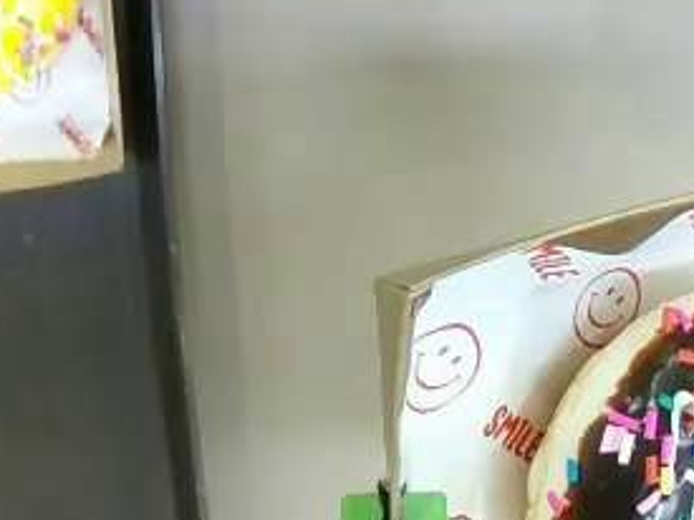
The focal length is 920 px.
Seen from the camera, the shallow cardboard box @ (x=485, y=357) lies at a depth of 15.9 cm.
The shallow cardboard box @ (x=485, y=357) lies at a distance from the spot at pixel (x=556, y=390) of about 1.8 cm.
In camera coordinates, the spot at pixel (x=79, y=453) has a depth of 38.3 cm.
In this image, the depth of the spot at pixel (x=334, y=311) is roughly 37.1 cm.
When the spot at pixel (x=276, y=518) and the spot at pixel (x=556, y=390) are compared by camera distance, the farther is the spot at pixel (x=276, y=518).
The depth of the spot at pixel (x=286, y=490) is 39.3 cm.
The spot at pixel (x=614, y=367) sits 16.0 cm from the camera.
